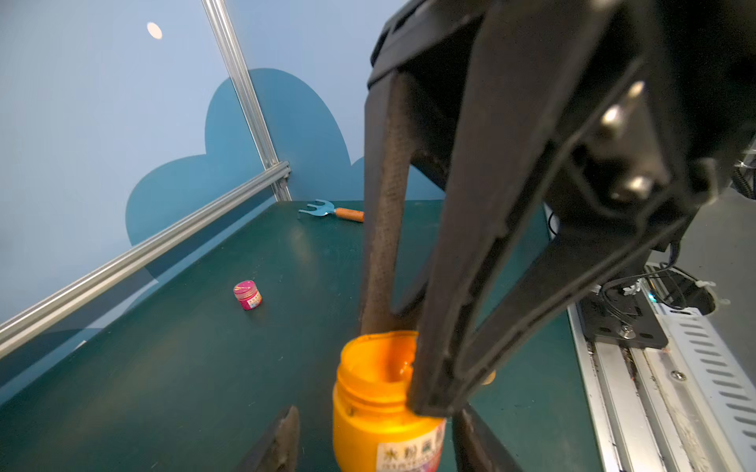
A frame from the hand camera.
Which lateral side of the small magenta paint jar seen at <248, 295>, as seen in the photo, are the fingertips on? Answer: Right.
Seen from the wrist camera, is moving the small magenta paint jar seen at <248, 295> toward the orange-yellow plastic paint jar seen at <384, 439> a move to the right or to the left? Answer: Right.
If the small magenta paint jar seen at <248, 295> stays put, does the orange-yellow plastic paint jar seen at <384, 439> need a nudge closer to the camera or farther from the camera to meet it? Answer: Farther.
